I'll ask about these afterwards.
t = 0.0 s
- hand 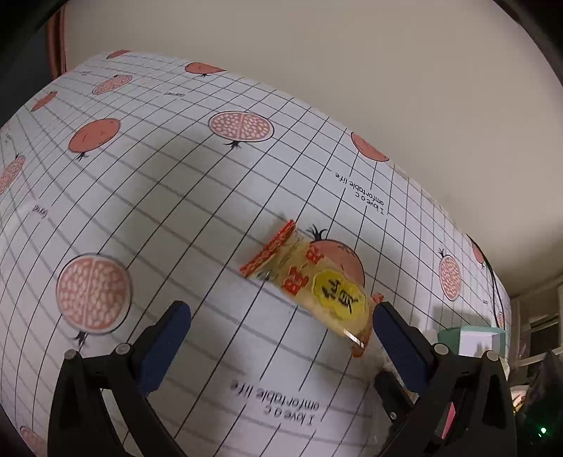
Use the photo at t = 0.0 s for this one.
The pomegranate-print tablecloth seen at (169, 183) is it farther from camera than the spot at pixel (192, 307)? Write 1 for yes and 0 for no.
1

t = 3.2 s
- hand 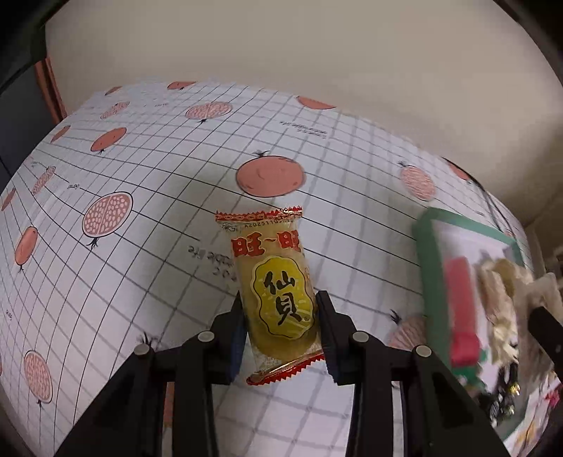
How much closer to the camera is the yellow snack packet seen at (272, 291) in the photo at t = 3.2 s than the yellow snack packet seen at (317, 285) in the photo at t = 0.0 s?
3.6 cm.

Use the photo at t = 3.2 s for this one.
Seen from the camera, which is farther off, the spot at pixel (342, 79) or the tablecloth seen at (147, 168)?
The spot at pixel (342, 79).

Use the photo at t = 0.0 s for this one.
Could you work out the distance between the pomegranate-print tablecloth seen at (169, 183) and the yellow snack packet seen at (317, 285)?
13.9 cm.

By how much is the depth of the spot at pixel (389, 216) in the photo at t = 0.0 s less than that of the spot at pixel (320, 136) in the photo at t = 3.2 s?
3.7 cm.

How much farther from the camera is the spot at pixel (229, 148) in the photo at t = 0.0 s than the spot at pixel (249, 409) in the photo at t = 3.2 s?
7.8 cm.

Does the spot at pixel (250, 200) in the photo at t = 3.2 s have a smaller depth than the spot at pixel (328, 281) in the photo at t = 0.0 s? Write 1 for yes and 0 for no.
0

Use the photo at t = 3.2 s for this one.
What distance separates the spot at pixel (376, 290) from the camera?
16.3 cm.

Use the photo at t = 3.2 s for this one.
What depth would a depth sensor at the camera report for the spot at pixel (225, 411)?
10.9 cm.

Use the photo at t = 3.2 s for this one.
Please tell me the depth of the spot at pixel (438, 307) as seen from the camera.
13.5 cm.

